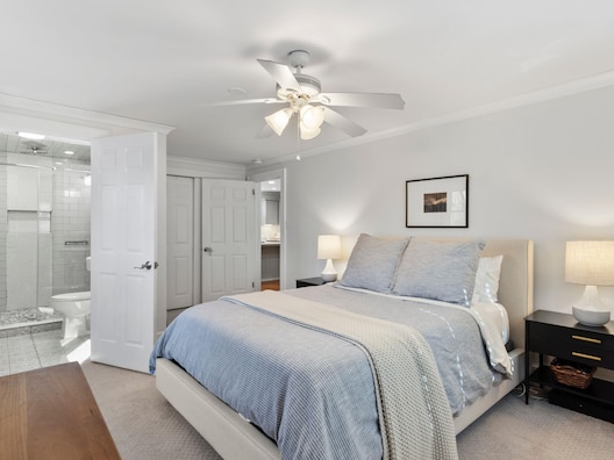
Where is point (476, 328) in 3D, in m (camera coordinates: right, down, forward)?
(1.10, 0.64, 2.30)

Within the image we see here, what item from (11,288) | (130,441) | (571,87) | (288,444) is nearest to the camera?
(288,444)

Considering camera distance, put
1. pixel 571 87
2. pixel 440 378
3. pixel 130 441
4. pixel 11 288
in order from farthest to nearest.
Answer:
pixel 11 288 > pixel 571 87 > pixel 130 441 > pixel 440 378

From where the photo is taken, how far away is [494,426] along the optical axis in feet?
7.48

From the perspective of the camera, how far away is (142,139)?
3.28 m

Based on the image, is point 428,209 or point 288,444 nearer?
point 288,444

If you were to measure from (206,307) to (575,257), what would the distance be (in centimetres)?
255

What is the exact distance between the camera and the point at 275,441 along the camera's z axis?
1.61 meters

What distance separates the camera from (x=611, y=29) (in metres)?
1.90

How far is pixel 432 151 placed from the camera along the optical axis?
11.5 feet

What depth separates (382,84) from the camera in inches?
103

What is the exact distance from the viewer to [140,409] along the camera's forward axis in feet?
8.44

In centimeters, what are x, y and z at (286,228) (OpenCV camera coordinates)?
(-29, -3, 524)

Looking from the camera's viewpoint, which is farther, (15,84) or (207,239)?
(207,239)

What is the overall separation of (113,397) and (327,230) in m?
2.84

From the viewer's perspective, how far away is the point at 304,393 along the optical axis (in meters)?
1.45

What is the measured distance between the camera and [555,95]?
2.67m

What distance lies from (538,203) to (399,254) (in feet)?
3.84

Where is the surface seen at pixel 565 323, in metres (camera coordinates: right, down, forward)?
(1.78, 0.64, 2.41)

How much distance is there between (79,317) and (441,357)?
4.12 metres

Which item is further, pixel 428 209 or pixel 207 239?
pixel 207 239

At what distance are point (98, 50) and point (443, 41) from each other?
80.6 inches

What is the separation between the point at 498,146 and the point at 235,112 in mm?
2347
